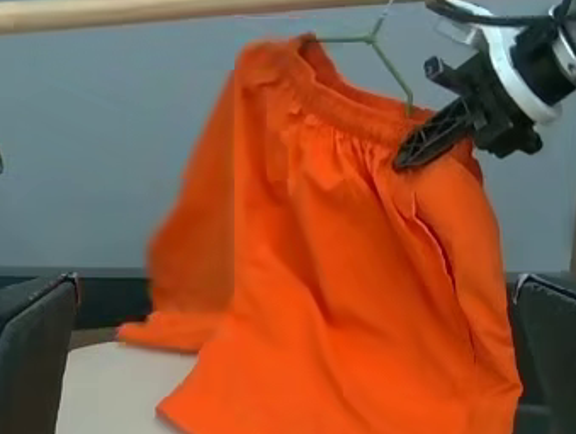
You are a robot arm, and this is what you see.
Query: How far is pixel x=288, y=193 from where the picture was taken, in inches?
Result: 23.2 in
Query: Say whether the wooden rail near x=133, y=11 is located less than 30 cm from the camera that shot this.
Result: no
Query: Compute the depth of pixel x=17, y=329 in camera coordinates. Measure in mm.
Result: 76 mm
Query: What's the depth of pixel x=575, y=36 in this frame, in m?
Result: 0.439 m
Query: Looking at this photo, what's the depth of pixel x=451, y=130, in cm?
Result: 51.1 cm
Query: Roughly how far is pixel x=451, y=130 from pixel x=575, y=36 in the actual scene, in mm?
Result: 104 mm
